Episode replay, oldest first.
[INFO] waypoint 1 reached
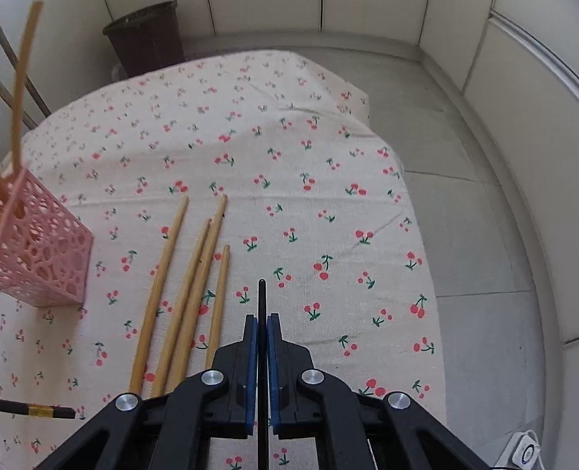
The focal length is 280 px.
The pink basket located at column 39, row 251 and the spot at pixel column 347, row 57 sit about 111.5 cm from each other.
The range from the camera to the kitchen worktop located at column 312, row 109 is 26.7 cm.
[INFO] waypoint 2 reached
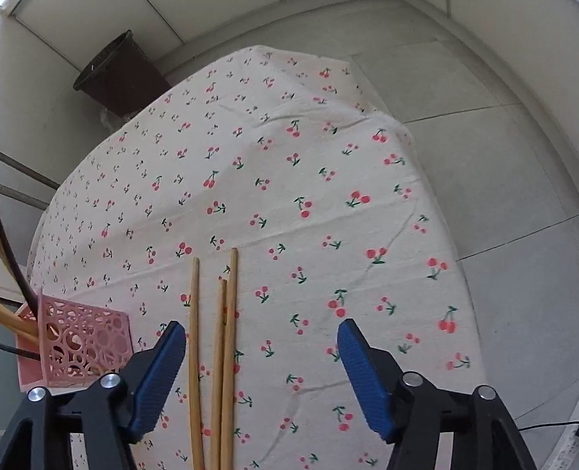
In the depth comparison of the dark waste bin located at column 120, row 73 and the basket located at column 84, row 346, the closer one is the basket.
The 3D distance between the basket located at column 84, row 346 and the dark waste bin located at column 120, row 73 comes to 79.5 cm.
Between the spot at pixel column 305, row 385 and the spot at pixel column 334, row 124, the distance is 20.8 cm.
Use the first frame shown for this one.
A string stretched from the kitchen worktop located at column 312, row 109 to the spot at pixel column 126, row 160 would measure 19.8 cm.
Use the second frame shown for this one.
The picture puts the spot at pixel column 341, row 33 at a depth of 68.7 cm.
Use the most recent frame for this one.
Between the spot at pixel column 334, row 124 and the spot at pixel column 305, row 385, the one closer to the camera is the spot at pixel column 305, row 385.
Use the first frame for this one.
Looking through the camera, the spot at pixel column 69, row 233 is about 16.7 cm away.
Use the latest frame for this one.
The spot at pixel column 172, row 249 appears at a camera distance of 23.3 cm.
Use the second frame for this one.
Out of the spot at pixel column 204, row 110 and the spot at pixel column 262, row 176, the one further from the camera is the spot at pixel column 204, row 110.
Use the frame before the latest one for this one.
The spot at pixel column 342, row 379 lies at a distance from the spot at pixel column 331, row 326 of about 3.5 cm.
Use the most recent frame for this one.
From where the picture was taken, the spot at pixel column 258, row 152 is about 23.2 cm away.
